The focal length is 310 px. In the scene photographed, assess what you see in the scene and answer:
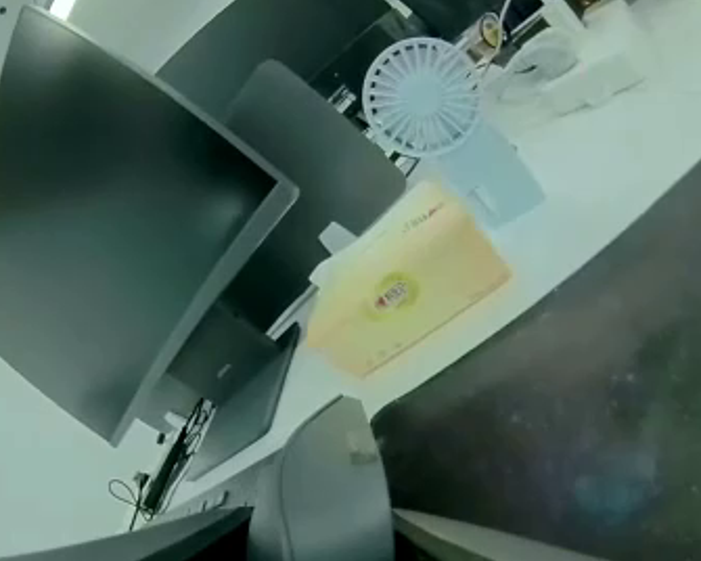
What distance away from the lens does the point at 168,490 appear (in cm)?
36.7

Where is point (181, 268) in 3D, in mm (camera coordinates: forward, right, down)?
(256, -147, -15)

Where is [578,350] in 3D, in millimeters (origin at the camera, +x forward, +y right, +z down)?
(110, 90, 23)

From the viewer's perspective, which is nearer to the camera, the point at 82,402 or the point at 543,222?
the point at 543,222

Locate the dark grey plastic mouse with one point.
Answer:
[329,488]

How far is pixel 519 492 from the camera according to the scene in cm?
8.5

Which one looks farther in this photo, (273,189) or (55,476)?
(55,476)

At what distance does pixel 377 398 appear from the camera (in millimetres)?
185

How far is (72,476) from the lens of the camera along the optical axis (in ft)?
2.82

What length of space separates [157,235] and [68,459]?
4.765 feet

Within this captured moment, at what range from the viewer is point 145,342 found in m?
0.29

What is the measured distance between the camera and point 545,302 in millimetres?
139

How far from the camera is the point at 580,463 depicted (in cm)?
7.8

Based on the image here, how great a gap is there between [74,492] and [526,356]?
5.383ft

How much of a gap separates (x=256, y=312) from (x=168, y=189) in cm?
30.6

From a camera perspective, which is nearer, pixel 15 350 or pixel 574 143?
pixel 574 143

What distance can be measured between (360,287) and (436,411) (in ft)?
0.26

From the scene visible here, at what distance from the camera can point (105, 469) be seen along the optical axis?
0.97m
